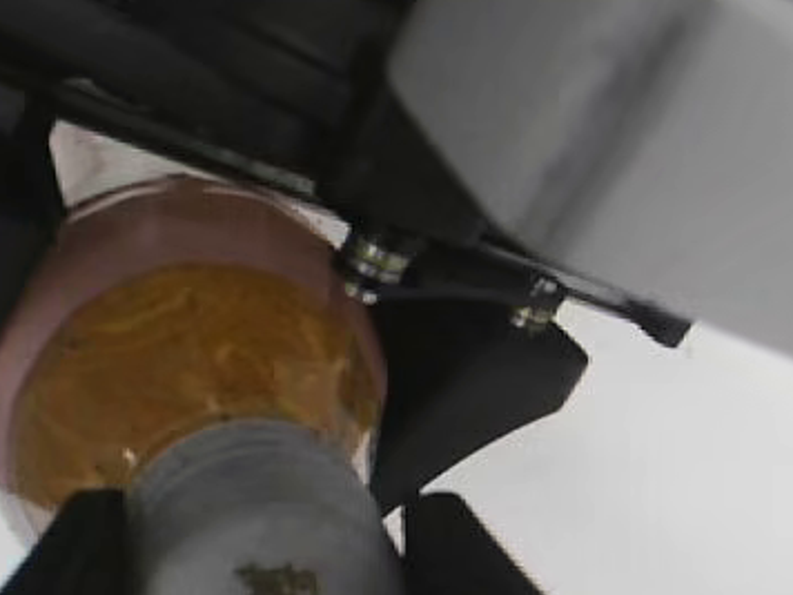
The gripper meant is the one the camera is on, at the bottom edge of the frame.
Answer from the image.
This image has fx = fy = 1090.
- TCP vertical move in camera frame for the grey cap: Up.
